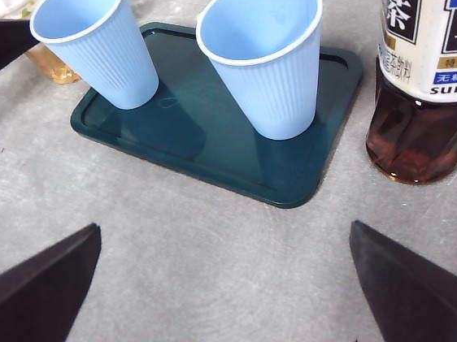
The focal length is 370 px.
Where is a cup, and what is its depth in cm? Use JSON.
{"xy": [84, 20], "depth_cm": 34.8}
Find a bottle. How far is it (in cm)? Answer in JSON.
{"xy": [425, 118], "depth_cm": 20.3}
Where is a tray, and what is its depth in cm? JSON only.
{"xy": [190, 130], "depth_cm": 34.7}
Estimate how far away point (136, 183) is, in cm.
33.6
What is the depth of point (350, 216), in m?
0.269
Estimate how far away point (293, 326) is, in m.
0.243
